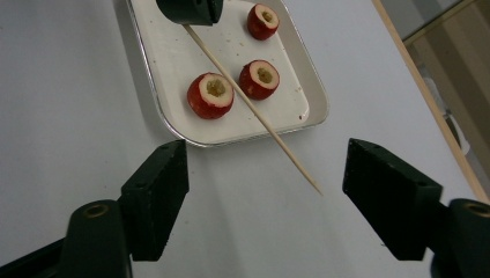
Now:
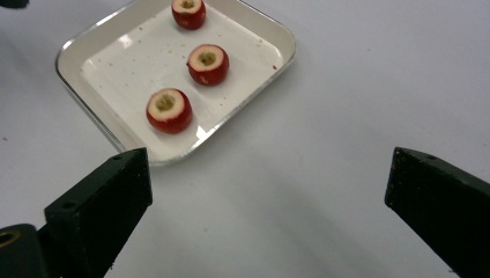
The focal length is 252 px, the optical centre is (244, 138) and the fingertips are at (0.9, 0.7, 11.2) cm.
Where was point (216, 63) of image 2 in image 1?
[270, 84]
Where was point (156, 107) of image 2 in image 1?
[206, 85]
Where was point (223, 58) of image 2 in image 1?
[276, 85]
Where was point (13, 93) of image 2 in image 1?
out of view
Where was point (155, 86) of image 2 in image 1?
[202, 61]
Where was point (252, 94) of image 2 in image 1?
[278, 131]
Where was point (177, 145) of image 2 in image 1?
[197, 128]
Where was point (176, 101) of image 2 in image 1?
[225, 93]
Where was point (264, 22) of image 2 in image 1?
[312, 78]
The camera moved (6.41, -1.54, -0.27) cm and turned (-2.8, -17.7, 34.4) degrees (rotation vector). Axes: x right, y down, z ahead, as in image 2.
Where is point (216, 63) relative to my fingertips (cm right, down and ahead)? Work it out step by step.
Same point in image 1: (270, 84)
Lens distortion: small
With the camera's turn undone = (270, 84) rotated by (2.8, 17.7, -34.4) degrees = (307, 38)
Shift in x = 307 − 216 = 91 px
Pixels from centre = 307 − 244 = 63 px
Depth = (focal length × move right − pixels from centre × move ahead) / shift = (252 × 6.41 − 63 × (-0.27)) / 91 = (1615.32 − (-17.01)) / 91 = 1632.33 / 91 = 17.9 cm
Right of the camera = (x − centre x) × depth / focal length = (216 − 244) × 17.9 / 252 = -2.0 cm
Down from the camera = (y − centre y) × depth / focal length = (63 − 138) × 17.9 / 252 = -5.3 cm
From the fingertips = (right, down, depth) − fingertips = (-2.0, -5.3, 17.9) − (0.9, 0.7, 11.2) = (-2.9, -6.0, 6.7) cm
Would the fingertips close on that exact spot? no
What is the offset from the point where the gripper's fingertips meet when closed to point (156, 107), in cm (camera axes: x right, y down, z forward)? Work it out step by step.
Same point in image 1: (206, 85)
Lens distortion: small
With the camera's turn undone = (206, 85) rotated by (2.8, 17.7, -34.4) degrees = (253, 82)
Shift in x = 253 − 156 = 97 px
Pixels from centre = 253 − 244 = 9 px
Depth = (focal length × move right − pixels from centre × move ahead) / shift = (252 × 6.41 − 9 × (-0.27)) / 97 = (1615.32 − (-2.43)) / 97 = 1617.75 / 97 = 16.7 cm
Right of the camera = (x − centre x) × depth / focal length = (156 − 244) × 16.7 / 252 = -5.8 cm
Down from the camera = (y − centre y) × depth / focal length = (107 − 138) × 16.7 / 252 = -2.1 cm
From the fingertips = (right, down, depth) − fingertips = (-5.8, -2.1, 16.7) − (0.9, 0.7, 11.2) = (-6.7, -2.8, 5.5) cm
Would the fingertips close on that exact spot? no
